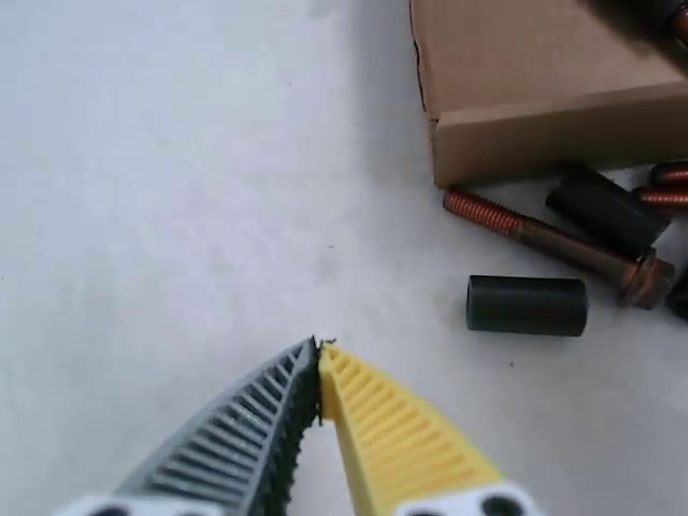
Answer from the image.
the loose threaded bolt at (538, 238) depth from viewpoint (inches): 6.5
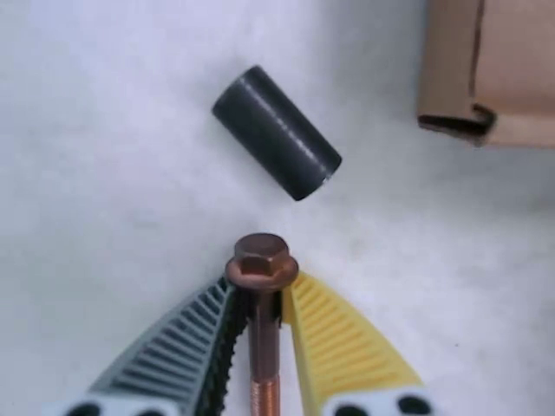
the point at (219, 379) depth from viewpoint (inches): 3.6
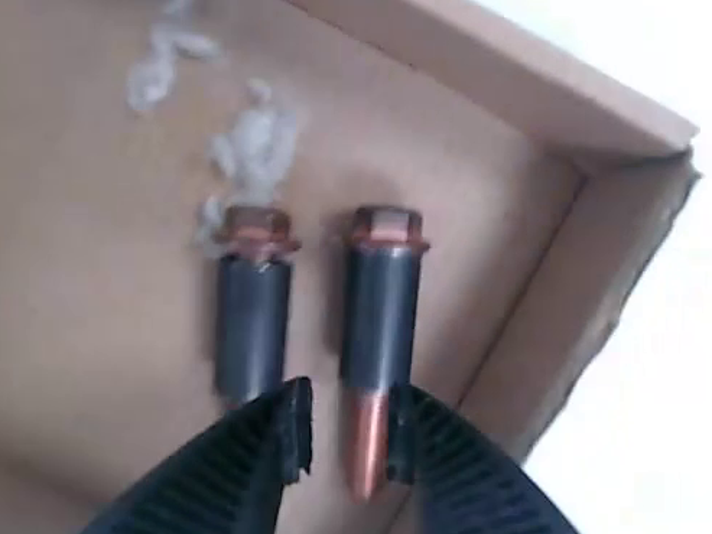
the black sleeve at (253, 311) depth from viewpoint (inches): 5.7
